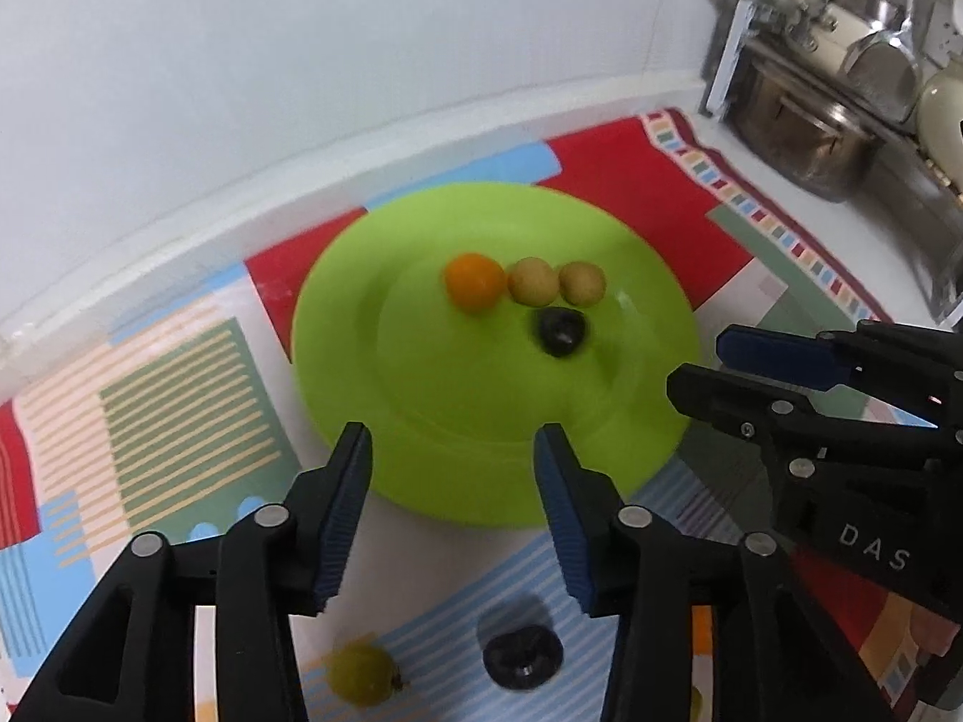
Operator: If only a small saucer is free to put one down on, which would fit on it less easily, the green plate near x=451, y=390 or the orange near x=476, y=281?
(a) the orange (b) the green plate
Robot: (b) the green plate
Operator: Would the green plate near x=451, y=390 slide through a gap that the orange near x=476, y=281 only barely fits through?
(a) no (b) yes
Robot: (a) no
